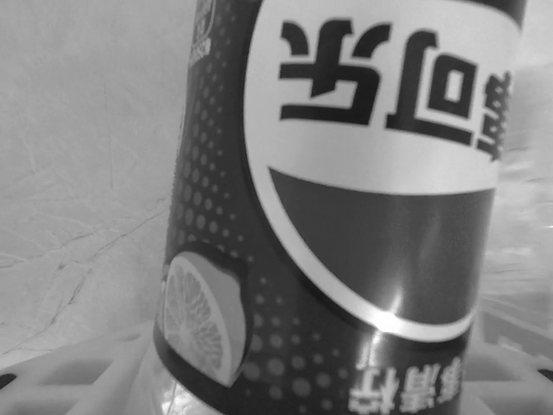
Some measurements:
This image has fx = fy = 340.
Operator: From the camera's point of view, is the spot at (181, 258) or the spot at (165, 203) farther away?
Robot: The spot at (165, 203)
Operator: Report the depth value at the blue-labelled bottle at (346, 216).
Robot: 49 mm
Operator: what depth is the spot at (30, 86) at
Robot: 110 mm
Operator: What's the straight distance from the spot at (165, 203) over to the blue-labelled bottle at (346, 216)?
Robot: 83 mm
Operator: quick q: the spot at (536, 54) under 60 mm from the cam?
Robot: No
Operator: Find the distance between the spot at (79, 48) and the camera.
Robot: 112 mm
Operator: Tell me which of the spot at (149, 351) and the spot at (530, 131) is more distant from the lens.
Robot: The spot at (530, 131)
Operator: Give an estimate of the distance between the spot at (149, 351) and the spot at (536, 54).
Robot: 176 mm
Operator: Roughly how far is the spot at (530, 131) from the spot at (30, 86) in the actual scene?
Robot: 187 mm
